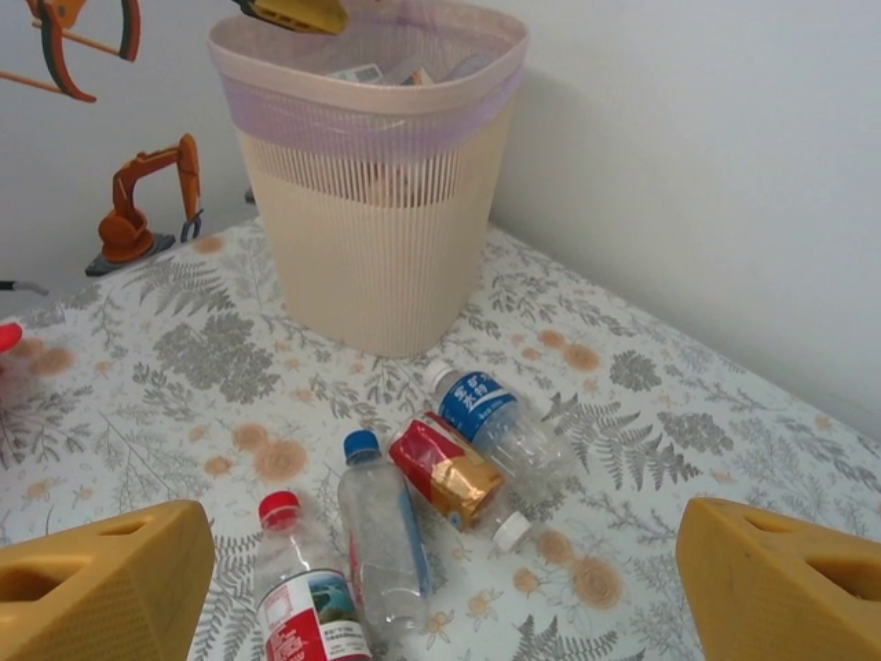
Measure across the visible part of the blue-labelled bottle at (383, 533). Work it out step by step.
Physical span ≈ 5.1 cm
Endpoints: (349, 540), (417, 528)
Span in pixels = √((417 - 349)² + (540 - 528)²) = 69 px
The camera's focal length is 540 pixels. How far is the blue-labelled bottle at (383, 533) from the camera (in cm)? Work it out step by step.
Distance from the camera = focal length · physical span / span in pixels = 540 · 5.1 / 69 = 39.9 cm
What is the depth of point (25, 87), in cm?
57.6
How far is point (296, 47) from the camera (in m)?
0.532
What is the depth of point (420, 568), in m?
0.388
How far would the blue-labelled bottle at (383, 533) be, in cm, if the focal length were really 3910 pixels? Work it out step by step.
Distance from the camera = focal length · physical span / span in pixels = 3910 · 5.1 / 69 = 289.0 cm
